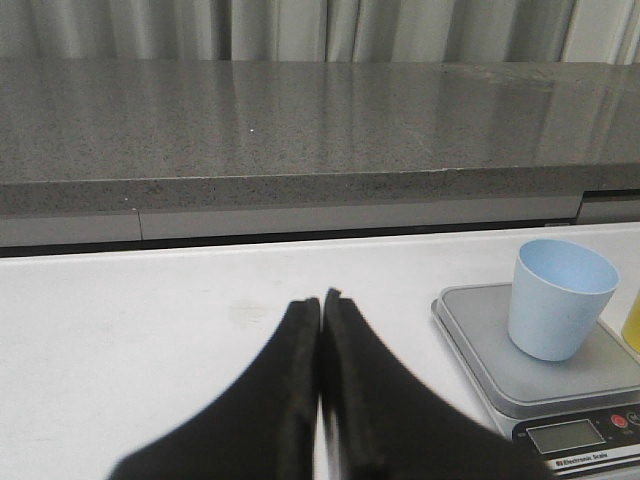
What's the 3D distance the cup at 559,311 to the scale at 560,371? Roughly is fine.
0.06 meters.
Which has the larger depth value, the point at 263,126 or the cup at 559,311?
The point at 263,126.
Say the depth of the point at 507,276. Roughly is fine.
0.58 meters.
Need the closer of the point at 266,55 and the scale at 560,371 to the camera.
The scale at 560,371.
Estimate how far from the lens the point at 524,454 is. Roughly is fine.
0.06 meters.
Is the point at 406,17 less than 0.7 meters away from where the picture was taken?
No.
